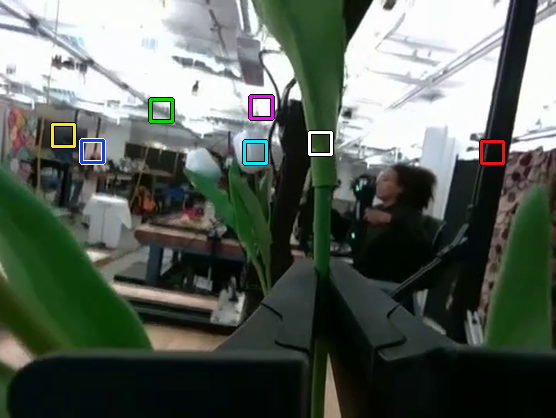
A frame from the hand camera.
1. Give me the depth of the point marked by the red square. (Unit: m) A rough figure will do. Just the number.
0.7
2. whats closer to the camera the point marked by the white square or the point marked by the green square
point marked by the white square
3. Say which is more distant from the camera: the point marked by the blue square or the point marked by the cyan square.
point marked by the blue square
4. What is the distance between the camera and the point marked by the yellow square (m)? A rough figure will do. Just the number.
5.3
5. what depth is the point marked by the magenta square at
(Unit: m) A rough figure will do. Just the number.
5.4
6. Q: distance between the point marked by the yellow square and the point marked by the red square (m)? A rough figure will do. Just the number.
5.8
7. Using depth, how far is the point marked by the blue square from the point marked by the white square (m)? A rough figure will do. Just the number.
5.9
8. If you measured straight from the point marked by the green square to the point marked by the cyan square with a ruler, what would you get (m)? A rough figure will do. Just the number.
5.4
